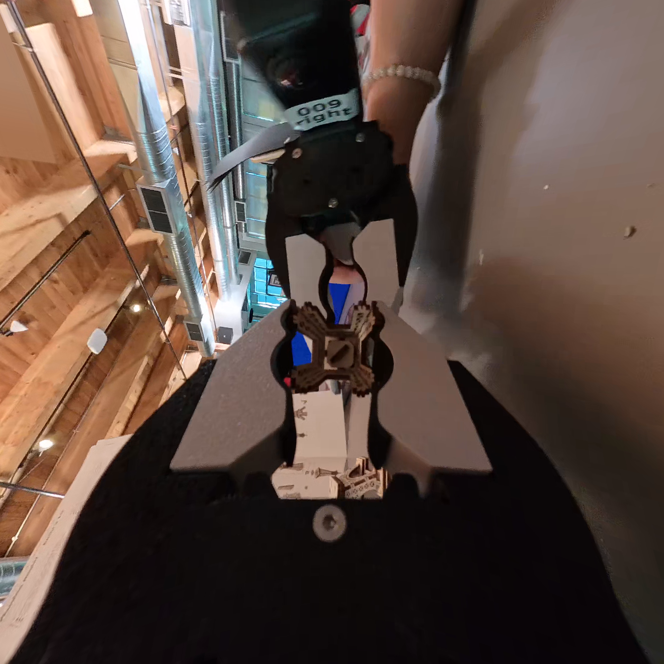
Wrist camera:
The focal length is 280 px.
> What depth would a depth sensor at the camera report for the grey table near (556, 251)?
103 millimetres
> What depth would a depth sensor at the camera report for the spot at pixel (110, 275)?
3813 millimetres
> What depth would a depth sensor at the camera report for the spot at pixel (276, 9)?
92 millimetres
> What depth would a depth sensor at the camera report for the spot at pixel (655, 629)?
65 millimetres
